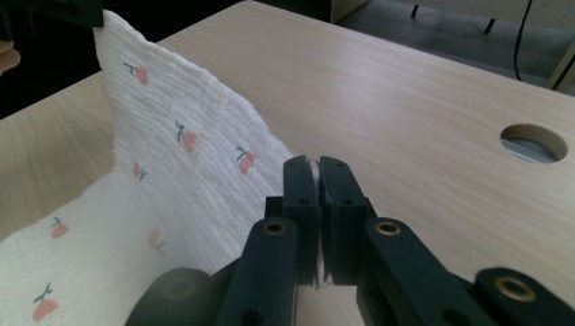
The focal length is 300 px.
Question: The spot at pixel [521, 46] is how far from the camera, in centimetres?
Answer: 136.8 cm from the camera.

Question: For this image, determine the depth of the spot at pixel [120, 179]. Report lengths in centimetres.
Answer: 30.6 cm, roughly.

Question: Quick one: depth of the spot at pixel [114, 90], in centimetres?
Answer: 25.3 cm.

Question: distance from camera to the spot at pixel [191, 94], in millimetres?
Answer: Estimated at 204 mm.

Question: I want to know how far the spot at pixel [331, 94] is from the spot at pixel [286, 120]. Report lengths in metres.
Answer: ~0.066 m

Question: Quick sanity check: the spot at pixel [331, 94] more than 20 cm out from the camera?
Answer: yes

